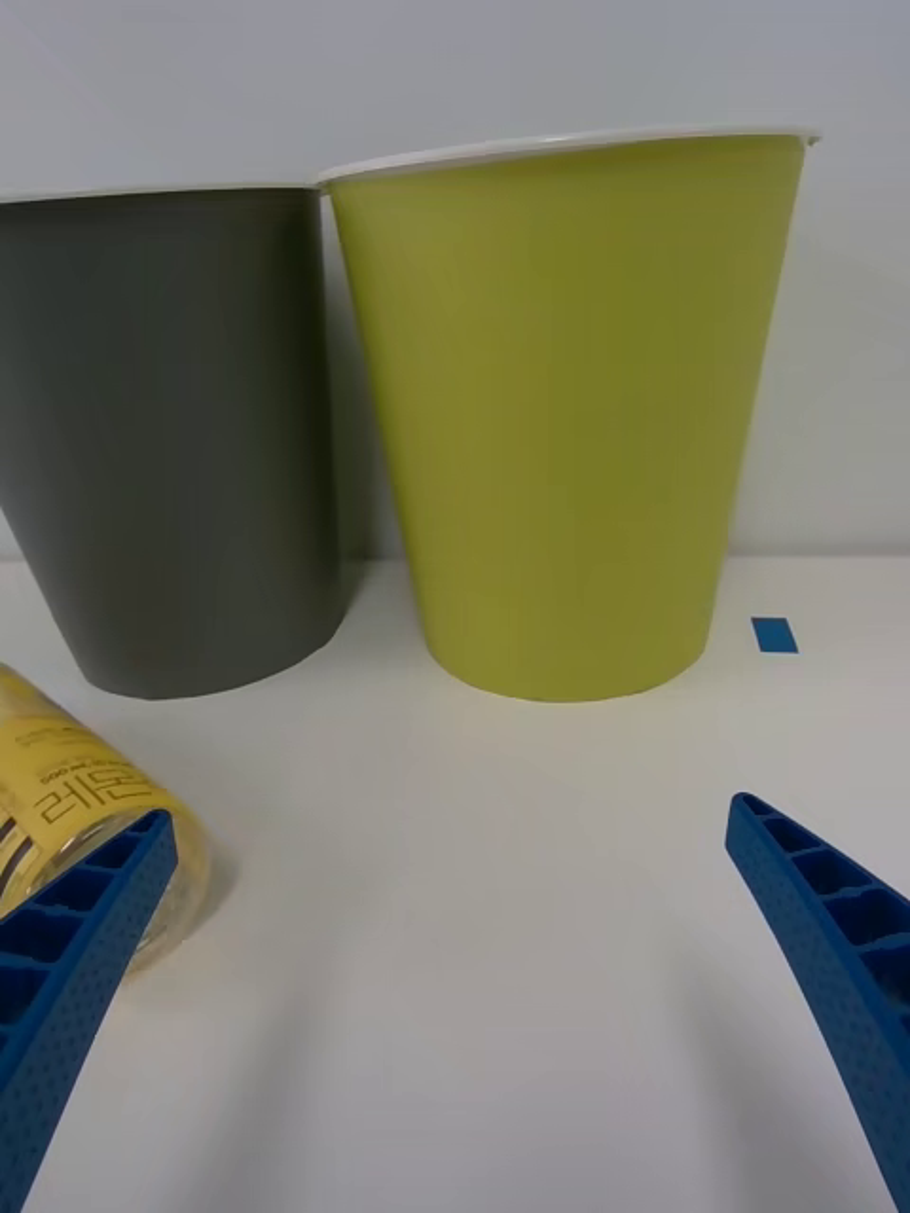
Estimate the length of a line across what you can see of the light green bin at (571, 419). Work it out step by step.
Physical size ≈ 23.0 cm
Opposite edges: (565, 143), (642, 690)
Size in the image = √((642 − 565)² + (690 − 143)²) = 552 px
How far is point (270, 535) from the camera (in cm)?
36.6
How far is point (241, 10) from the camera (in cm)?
39.3
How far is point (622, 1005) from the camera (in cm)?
21.8
